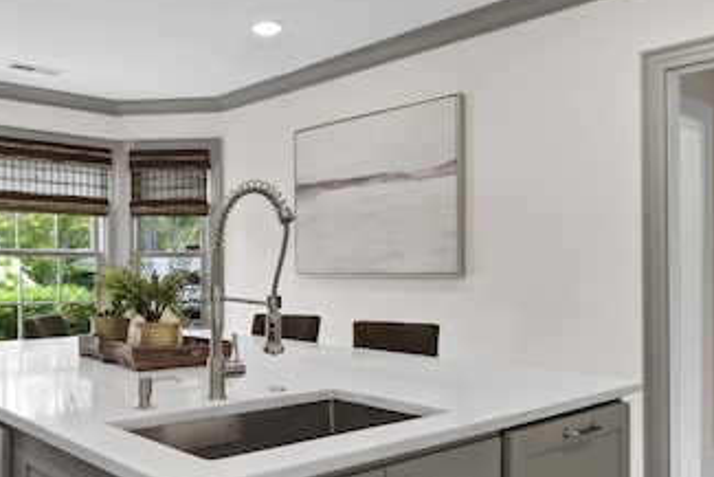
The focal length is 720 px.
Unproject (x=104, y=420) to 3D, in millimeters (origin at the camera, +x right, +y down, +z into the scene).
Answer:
(-524, 379, 1417)

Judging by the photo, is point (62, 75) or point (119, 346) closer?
point (119, 346)

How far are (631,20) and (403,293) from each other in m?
1.71

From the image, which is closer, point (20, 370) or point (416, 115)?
point (20, 370)

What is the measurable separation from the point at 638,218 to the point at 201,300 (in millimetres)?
3196

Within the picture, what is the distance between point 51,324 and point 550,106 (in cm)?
264

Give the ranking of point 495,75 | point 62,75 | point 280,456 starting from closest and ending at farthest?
point 280,456 → point 495,75 → point 62,75

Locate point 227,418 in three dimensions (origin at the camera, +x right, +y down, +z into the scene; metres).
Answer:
(-0.32, 0.45, 1.73)

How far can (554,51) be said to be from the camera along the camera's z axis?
3.53m

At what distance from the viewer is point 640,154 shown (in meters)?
3.24

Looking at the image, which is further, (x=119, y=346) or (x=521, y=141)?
(x=521, y=141)

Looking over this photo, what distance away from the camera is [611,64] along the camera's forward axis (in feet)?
11.0

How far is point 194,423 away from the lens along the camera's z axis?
1667 millimetres

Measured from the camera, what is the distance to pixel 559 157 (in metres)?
3.50

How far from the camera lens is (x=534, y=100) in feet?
11.8

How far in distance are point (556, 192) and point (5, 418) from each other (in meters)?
2.69

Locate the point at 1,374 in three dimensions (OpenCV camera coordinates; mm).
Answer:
(-1039, 398, 1958)

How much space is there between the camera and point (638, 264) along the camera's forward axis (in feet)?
10.6

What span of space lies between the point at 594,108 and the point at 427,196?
3.05 feet

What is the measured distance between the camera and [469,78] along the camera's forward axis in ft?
12.6

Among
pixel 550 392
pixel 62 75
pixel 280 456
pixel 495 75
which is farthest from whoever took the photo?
pixel 62 75

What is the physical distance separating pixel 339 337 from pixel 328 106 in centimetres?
144

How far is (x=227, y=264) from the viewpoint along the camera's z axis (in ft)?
17.8
